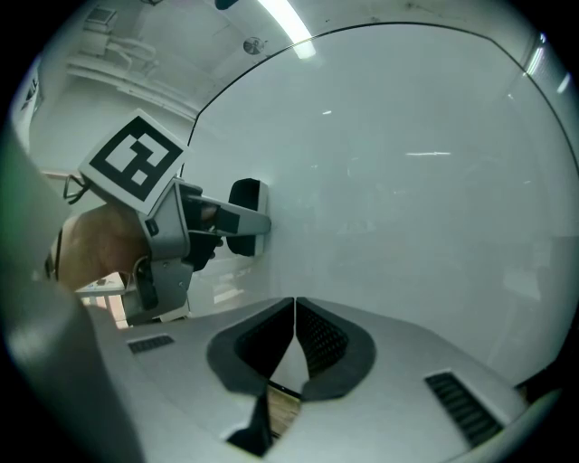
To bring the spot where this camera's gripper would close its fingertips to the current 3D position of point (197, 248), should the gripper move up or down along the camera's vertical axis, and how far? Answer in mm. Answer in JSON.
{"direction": "up", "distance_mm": 34}

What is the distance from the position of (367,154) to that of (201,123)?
622 millimetres

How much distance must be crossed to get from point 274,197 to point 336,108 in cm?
15.7

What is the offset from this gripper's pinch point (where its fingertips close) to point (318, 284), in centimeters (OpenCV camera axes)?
(3.7, 1.0, 4.2)

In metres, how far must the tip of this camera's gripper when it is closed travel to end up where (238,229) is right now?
0.083

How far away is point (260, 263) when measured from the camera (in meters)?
0.192

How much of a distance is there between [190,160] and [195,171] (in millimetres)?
109

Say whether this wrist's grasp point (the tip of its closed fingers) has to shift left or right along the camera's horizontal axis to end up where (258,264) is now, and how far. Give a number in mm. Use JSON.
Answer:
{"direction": "left", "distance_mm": 43}

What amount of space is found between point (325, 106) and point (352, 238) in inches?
7.53

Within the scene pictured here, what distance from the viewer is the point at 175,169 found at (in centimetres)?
7.6

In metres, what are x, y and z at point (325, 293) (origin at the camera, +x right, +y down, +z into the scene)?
(0.037, 0.072, 0.144)

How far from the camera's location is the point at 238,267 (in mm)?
215

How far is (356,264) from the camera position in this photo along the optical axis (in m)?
0.131

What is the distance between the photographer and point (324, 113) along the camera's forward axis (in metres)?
0.157

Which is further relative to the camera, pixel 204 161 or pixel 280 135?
pixel 204 161

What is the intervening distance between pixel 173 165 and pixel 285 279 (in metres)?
0.166

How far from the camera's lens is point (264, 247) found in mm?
188

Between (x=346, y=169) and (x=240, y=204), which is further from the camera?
(x=240, y=204)

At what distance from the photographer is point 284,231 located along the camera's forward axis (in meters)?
0.174

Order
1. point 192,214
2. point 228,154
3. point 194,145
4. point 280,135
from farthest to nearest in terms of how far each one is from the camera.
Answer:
1. point 194,145
2. point 228,154
3. point 280,135
4. point 192,214

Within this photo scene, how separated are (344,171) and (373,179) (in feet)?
0.109

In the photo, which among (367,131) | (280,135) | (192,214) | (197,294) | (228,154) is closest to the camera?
(192,214)

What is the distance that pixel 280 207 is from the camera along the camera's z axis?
0.590 ft

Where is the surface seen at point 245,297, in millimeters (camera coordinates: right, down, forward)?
(-77, 111, 205)

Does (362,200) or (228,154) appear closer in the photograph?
(362,200)

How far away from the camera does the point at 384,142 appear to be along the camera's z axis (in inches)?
4.73

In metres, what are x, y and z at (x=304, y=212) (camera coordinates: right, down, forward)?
(0.015, -0.021, 0.163)
